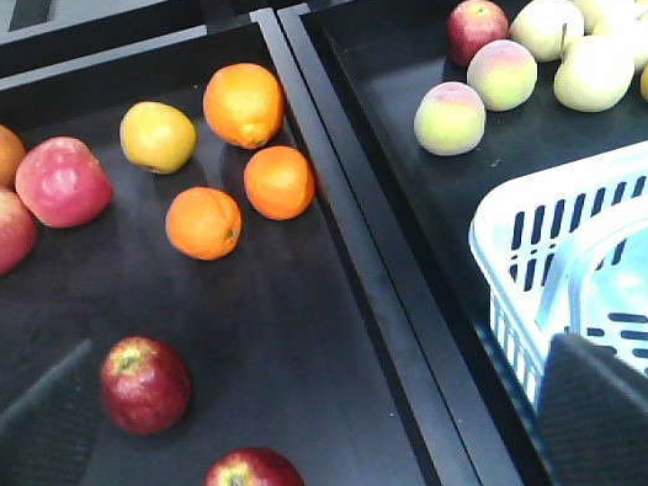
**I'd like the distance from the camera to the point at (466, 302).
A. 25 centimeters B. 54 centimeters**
B.

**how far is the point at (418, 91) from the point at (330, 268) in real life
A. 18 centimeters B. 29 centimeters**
B.

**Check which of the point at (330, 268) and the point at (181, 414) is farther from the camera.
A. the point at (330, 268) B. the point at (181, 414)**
A.

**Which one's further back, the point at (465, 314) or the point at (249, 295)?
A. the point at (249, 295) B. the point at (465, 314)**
A.

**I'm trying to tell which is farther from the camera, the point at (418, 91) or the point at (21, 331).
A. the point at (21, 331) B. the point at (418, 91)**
B.

